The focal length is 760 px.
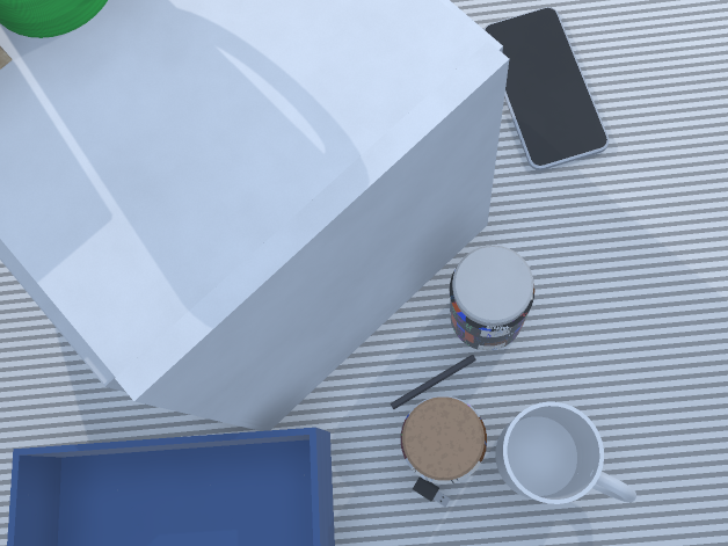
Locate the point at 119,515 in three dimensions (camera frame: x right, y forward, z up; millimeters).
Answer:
(-207, 656, -206)

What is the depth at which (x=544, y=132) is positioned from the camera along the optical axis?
697mm

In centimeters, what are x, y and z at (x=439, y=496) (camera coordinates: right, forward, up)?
(6.3, 62.4, -18.4)

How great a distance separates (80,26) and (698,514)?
1.880 ft

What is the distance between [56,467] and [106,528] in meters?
0.07

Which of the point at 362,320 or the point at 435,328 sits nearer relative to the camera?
the point at 362,320

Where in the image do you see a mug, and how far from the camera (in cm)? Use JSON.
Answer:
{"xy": [555, 456], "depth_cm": 62.6}

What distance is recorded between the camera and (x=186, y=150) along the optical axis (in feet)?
1.38

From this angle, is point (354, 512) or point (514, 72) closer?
point (354, 512)

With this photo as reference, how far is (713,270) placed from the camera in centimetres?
65.4

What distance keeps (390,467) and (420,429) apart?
10.8cm

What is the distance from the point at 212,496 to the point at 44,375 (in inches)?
7.62

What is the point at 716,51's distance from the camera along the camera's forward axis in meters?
0.71

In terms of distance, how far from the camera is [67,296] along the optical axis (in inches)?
16.04

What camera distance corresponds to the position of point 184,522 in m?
0.65

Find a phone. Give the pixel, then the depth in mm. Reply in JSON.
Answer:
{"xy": [547, 91], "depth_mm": 707}

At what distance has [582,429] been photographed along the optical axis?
56.7 centimetres

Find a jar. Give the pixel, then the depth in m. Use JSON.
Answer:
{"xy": [490, 297], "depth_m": 0.552}

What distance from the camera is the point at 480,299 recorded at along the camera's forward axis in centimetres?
55.2
